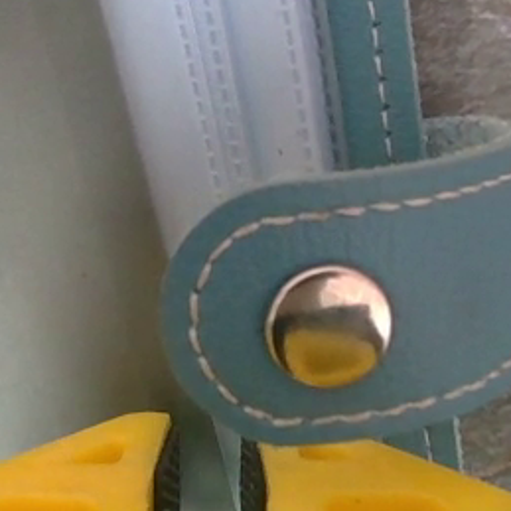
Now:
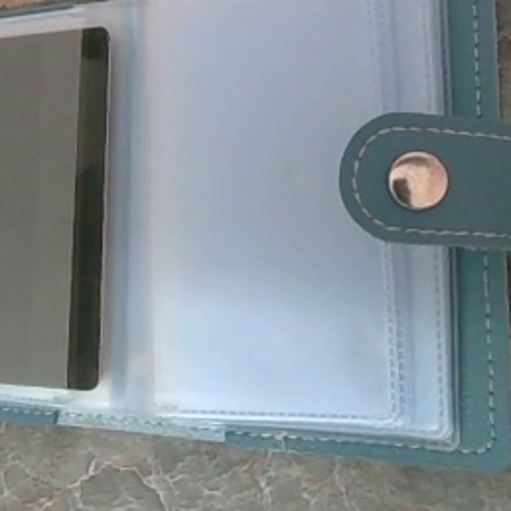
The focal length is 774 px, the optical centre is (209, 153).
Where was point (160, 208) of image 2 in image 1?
out of view
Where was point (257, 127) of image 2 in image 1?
out of view
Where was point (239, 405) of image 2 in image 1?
out of view
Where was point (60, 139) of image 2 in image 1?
out of view
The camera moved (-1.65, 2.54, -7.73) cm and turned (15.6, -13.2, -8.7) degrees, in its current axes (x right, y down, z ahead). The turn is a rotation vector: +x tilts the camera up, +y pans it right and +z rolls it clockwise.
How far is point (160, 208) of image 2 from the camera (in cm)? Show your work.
In image 1: out of view, so can't triangulate
Depth ≈ 17.3 cm
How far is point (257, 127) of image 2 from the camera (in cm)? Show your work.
In image 1: out of view, so can't triangulate
Depth ≈ 16.6 cm
